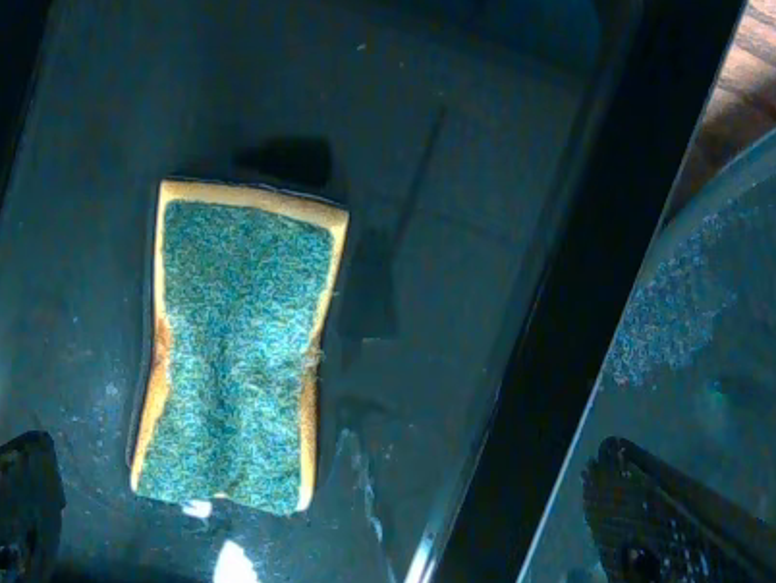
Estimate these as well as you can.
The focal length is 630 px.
Looking at the wet rectangular tray at (429, 60) and the green-topped sponge at (249, 240), the one closer to the robot's fingers is the green-topped sponge.
